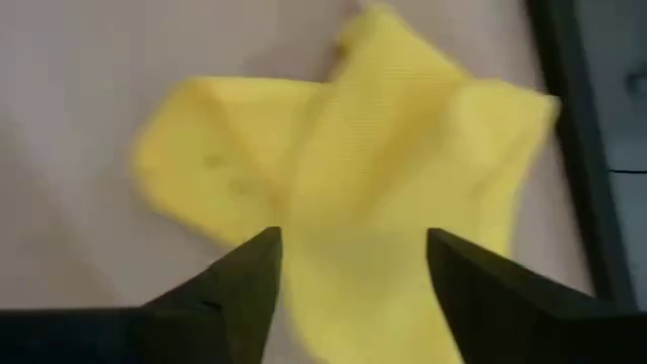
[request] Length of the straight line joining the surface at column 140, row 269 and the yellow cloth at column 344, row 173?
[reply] Looks like 0.118 m.
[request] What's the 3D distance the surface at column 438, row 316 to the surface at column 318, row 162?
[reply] About 0.118 m apart.
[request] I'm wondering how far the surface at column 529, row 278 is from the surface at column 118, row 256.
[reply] I get 0.179 m.
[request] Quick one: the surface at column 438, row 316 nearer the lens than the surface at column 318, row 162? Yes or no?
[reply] no
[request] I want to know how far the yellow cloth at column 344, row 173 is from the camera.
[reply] 0.170 m.
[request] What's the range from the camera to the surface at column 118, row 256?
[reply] Maybe 0.166 m.
